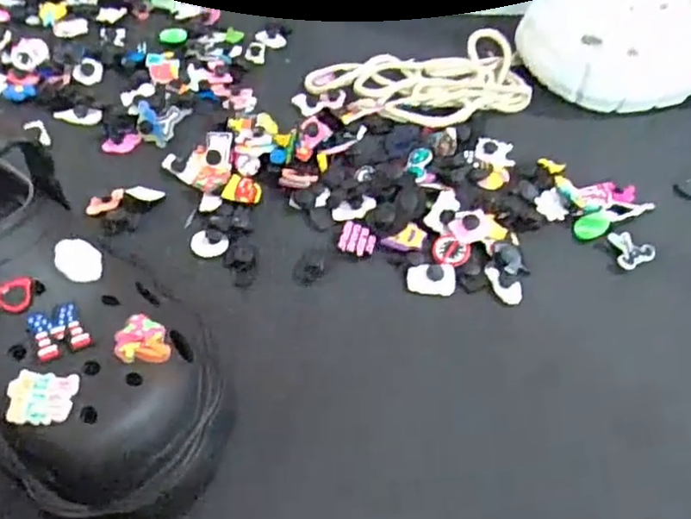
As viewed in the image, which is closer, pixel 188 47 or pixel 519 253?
pixel 519 253

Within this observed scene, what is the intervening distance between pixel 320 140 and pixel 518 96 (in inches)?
7.30

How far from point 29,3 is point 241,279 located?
15.13 inches

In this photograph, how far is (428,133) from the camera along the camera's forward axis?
511 millimetres

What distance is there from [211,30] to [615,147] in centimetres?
37.4

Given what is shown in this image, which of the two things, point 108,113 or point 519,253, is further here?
point 108,113

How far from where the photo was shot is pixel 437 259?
0.430m

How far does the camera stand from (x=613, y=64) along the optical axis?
1.714 feet

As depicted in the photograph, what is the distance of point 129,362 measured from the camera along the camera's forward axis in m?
0.293

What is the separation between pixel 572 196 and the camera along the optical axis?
0.468 meters

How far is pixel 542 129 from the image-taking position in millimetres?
531

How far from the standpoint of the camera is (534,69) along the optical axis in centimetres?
55.7

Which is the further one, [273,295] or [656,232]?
[656,232]

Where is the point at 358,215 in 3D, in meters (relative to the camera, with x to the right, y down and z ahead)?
(0.009, -0.031, 0.449)

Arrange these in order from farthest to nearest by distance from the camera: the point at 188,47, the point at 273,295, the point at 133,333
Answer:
the point at 188,47 → the point at 273,295 → the point at 133,333

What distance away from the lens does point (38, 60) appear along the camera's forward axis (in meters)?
0.543

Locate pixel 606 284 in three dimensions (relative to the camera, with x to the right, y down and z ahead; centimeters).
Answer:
(17.7, 1.7, 43.3)

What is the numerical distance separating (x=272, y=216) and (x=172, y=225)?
0.225 feet

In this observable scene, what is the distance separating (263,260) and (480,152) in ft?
0.642

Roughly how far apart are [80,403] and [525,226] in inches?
12.44

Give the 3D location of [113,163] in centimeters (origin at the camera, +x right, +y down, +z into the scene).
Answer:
(-17.5, -7.2, 48.2)

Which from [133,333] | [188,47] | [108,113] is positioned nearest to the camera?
[133,333]

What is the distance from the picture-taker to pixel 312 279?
425 millimetres
